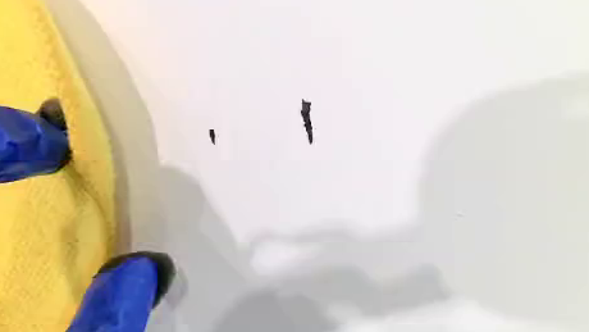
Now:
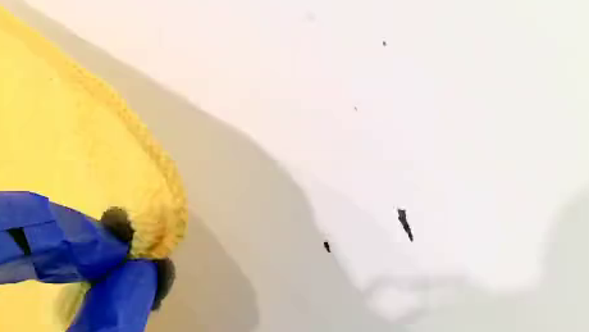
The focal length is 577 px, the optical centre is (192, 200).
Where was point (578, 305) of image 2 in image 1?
[477, 200]
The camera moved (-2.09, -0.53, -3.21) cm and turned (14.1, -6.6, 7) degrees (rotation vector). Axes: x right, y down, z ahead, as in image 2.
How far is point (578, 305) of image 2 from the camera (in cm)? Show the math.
In image 1: (477, 200)
Lens distortion: small
Corrected for the turn = (477, 200) rotated by (-14.1, 6.6, -7) degrees = (580, 307)
Parallax in x = 580 − 578 = 2 px, too small to triangulate
Depth ≈ 15.3 cm
